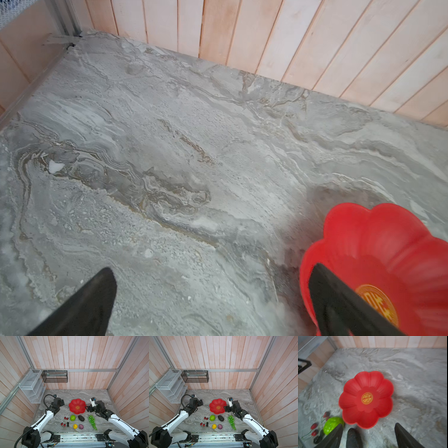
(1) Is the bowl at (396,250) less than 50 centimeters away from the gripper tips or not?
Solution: Yes.
